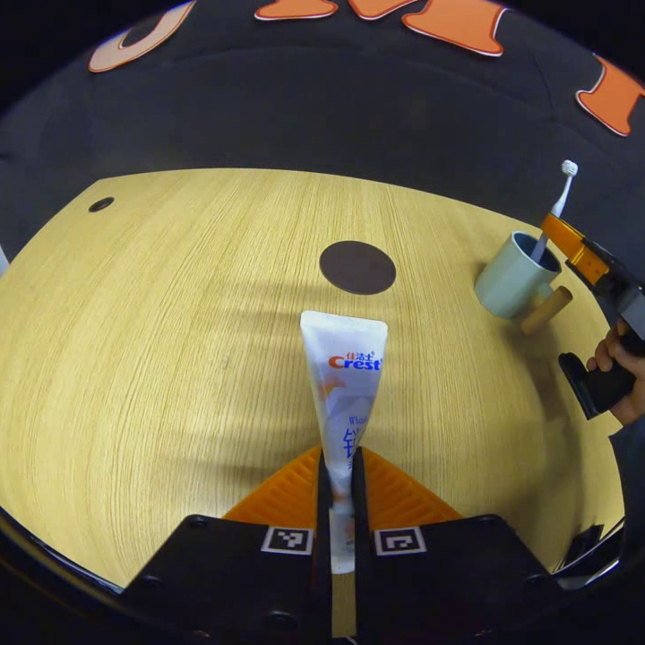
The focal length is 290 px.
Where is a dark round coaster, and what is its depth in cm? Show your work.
Pixel: (357, 267)
Opposite edges: (320, 255), (394, 280)
Span in pixels = sqrt((394 - 320)^2 + (280 - 255)^2) = 78 px
Actual span: about 11.3 cm
Depth = focal length * actual span / span in pixels = 290 * 11.3 / 78 = 42.0 cm
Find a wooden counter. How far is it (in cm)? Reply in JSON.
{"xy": [125, 358], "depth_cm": 25.9}
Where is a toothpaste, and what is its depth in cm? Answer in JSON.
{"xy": [345, 376], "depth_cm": 13.4}
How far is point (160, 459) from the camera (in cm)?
20.7
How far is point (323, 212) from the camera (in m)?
0.481
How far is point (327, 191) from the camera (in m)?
0.540
